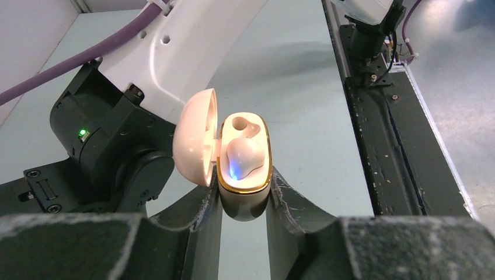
Can you confirm the cream charging case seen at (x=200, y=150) lies to the right of the end effector? Answer: No
How much space is there between your fingertips and the cream earbud seen at (x=244, y=151)? No need to be exact. Answer: 2 in
